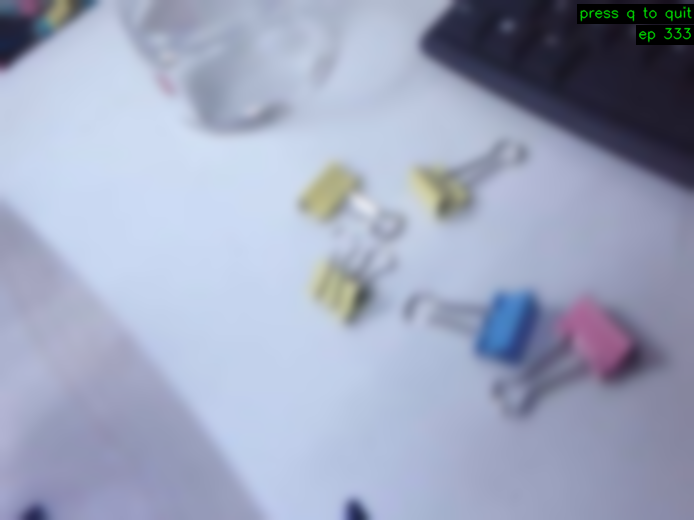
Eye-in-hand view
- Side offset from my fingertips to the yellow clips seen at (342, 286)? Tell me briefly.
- From here, 33 millimetres to the right.
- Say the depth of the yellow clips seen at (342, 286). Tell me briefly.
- Somewhere near 321 millimetres.
